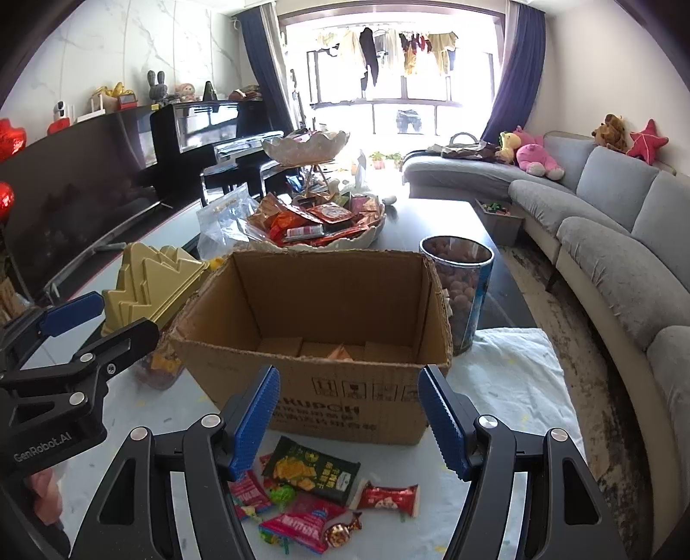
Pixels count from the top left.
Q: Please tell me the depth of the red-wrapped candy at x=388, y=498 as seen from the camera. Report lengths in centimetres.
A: 18.7 cm.
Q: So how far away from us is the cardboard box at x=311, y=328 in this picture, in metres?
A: 0.351 m.
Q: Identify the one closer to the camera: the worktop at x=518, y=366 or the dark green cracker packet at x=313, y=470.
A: The dark green cracker packet.
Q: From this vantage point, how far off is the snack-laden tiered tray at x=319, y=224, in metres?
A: 0.467 m.
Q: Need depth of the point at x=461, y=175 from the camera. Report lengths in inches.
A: 58.9 in.
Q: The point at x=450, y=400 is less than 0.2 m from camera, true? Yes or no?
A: Yes.
